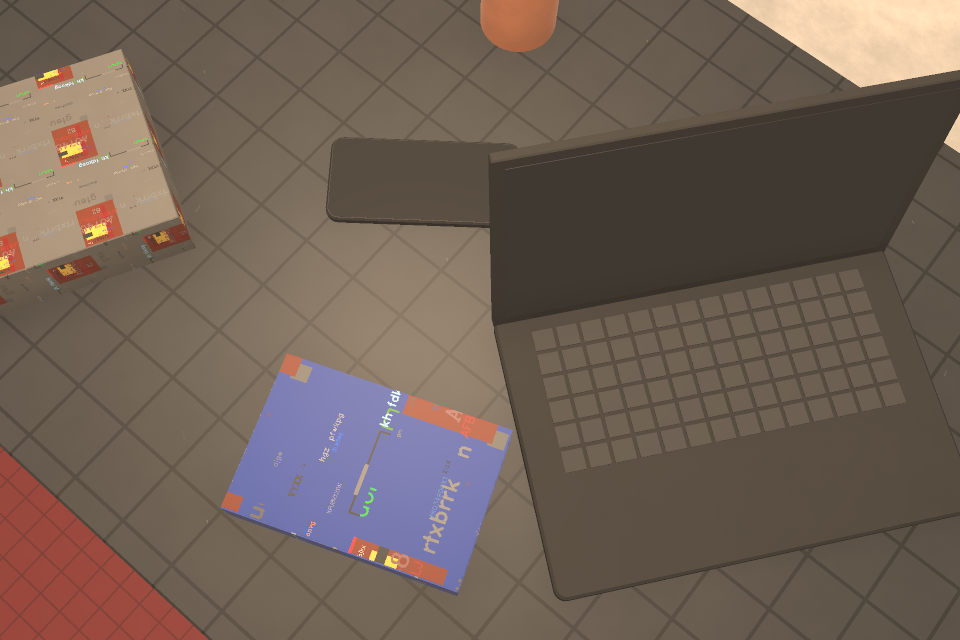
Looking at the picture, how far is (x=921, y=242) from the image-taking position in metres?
0.839

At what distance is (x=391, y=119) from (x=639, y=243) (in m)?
0.254

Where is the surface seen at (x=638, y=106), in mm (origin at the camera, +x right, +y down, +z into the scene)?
(134, -180, 877)

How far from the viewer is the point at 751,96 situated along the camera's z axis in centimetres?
88.3

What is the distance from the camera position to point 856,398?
780 millimetres

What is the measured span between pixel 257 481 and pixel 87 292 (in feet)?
0.705

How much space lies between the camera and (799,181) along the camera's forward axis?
0.715 meters

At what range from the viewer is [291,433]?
74.6cm

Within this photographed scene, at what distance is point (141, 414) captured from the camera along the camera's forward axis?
30.58 inches

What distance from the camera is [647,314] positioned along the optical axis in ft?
2.621

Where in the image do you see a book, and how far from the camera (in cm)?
(369, 473), 73.7 cm

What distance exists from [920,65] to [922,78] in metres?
0.598

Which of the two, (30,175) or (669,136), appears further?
(30,175)

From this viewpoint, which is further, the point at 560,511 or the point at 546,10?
the point at 546,10

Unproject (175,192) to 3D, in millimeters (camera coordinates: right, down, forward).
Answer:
(-242, -101, 825)

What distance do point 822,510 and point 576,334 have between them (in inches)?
8.62

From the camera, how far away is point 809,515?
0.749 metres

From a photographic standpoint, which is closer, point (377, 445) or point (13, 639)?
point (377, 445)
